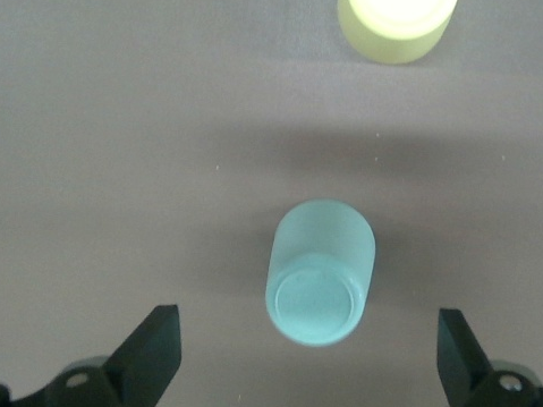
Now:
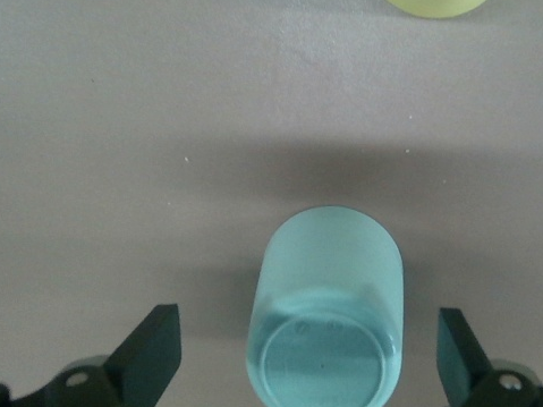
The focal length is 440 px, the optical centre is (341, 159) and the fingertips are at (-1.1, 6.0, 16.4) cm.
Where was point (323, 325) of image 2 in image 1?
[314, 277]
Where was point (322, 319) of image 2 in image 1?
[313, 272]
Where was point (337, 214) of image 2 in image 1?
[330, 206]
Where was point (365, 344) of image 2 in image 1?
[341, 289]
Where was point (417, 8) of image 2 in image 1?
[380, 58]
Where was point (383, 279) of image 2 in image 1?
[357, 250]
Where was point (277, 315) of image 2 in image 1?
[284, 270]
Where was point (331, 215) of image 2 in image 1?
[325, 207]
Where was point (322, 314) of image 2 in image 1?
[313, 270]
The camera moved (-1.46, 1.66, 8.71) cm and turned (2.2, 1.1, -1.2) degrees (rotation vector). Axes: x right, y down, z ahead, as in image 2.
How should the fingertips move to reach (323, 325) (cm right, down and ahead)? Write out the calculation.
Match in image 1: (314, 277)
Lens distortion: small
Corrected for the turn = (314, 277) rotated by (-2.2, -1.1, 1.2) degrees = (302, 295)
Parallax in y = 295 - 325 = -30 px
Pixels from centre = 295 - 159 = 136 px
Depth = (focal length × move down - pixels from centre × move ahead) / parallax = (440 × 1.66 - 136 × 8.71) / (-30) = (730.4 - 1184.56) / (-30) = -454.16 / (-30) = 15.1 cm
Right of the camera = (x - centre x) × depth / focal length = (323 - 341) × 15.1 / 440 = -0.6 cm
Down from the camera = (y - centre y) × depth / focal length = (325 - 159) × 15.1 / 440 = 5.7 cm
From the fingertips = (right, down, depth) - fingertips = (-0.6, 5.7, 15.1) - (-1.1, 6.0, 16.4) = (0.5, -0.3, -1.3) cm
Is that point where the fingertips would close? yes
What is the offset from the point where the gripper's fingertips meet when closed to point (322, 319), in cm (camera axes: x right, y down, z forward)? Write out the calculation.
Match in image 1: (313, 272)
Lens distortion: small
Corrected for the turn = (313, 272) rotated by (-2.2, -1.1, 1.2) degrees = (302, 290)
Parallax in y = 290 - 319 = -29 px
Pixels from centre = 290 - 159 = 131 px
Depth = (focal length × move down - pixels from centre × move ahead) / parallax = (440 × 1.66 - 131 × 8.71) / (-29) = (730.4 - 1141.01) / (-29) = -410.61 / (-29) = 14.2 cm
Right of the camera = (x - centre x) × depth / focal length = (322 - 341) × 14.2 / 440 = -0.6 cm
Down from the camera = (y - centre y) × depth / focal length = (319 - 159) × 14.2 / 440 = 5.2 cm
From the fingertips = (right, down, depth) - fingertips = (-0.6, 5.2, 14.2) - (-1.1, 6.0, 16.4) = (0.5, -0.8, -2.2) cm
Is that point where the fingertips would close? maybe
